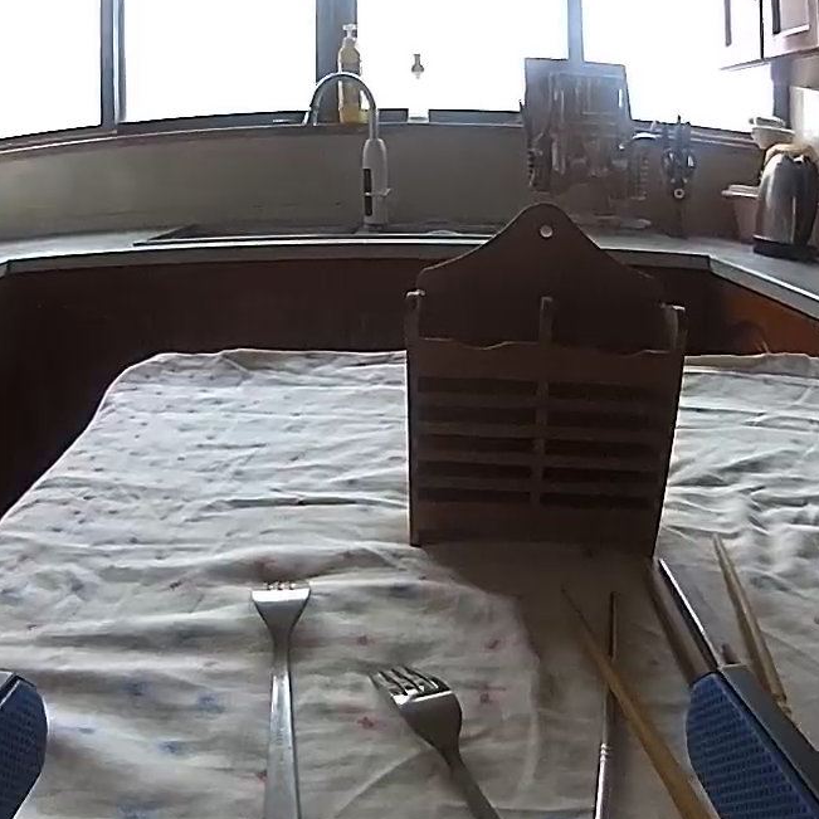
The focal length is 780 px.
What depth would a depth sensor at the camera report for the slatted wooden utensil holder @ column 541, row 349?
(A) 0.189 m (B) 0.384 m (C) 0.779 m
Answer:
B
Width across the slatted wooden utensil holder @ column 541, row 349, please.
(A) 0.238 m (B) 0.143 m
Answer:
B
